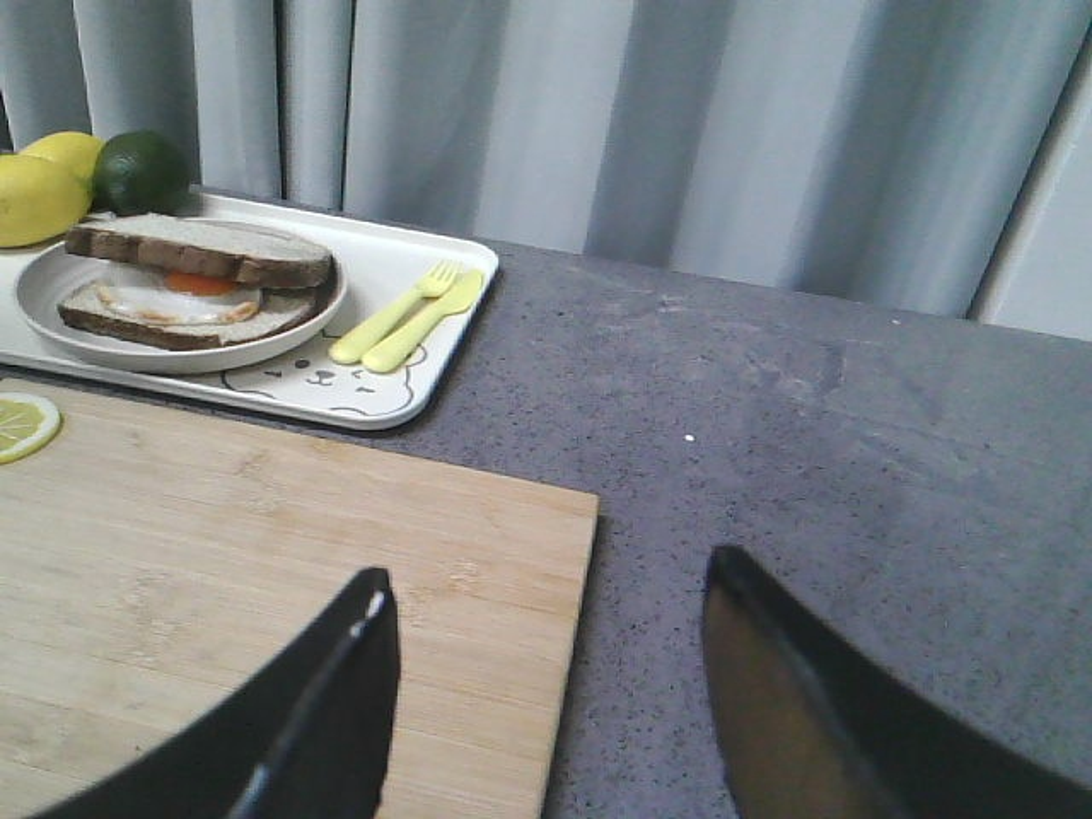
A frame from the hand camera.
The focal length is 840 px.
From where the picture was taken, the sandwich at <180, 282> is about 52.6 centimetres away.
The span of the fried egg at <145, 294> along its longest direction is 9.8 centimetres.
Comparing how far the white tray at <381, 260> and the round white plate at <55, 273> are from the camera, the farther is the white tray.
